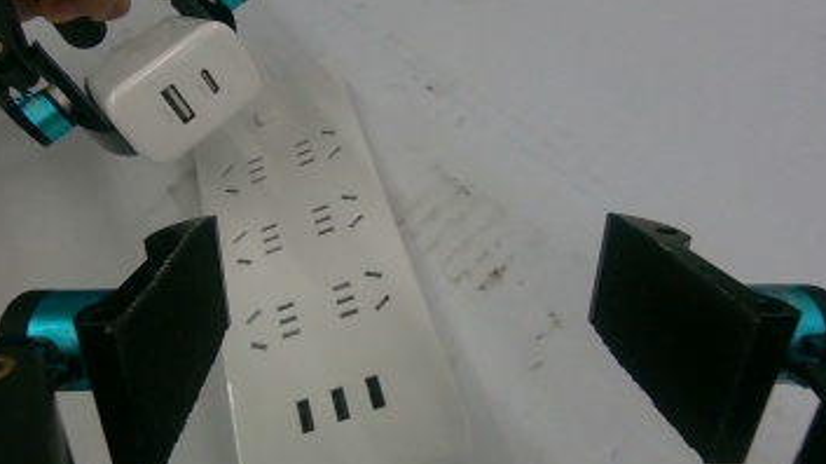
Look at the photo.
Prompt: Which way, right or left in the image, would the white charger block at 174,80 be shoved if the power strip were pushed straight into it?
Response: left

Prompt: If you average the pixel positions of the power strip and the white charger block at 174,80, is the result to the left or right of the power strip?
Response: left

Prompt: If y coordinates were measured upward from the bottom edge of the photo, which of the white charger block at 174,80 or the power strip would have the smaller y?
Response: the power strip

